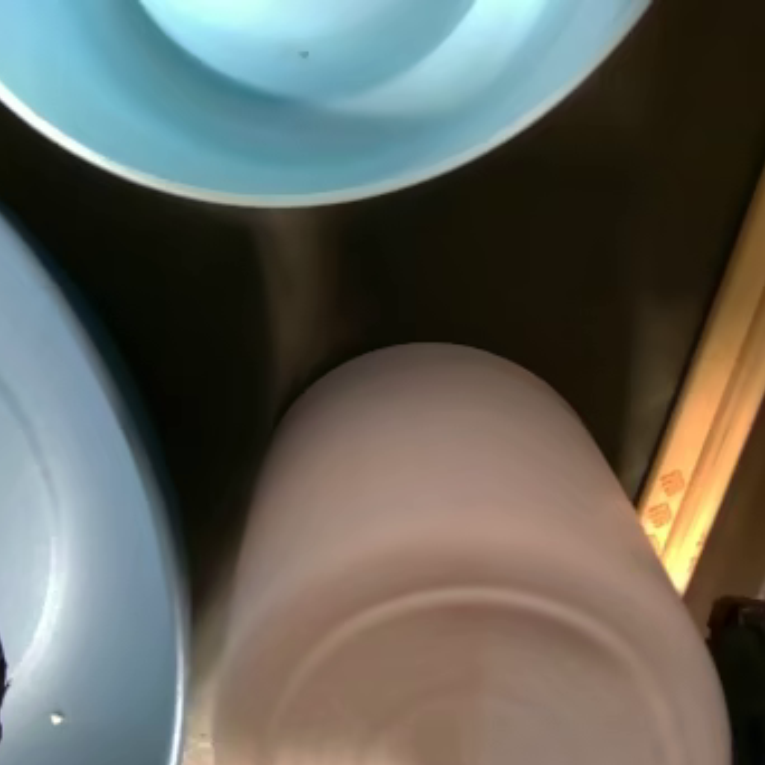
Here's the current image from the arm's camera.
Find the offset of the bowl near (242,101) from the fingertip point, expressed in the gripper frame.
I'd say 2.0 centimetres left, 6.5 centimetres up and 8.7 centimetres forward.

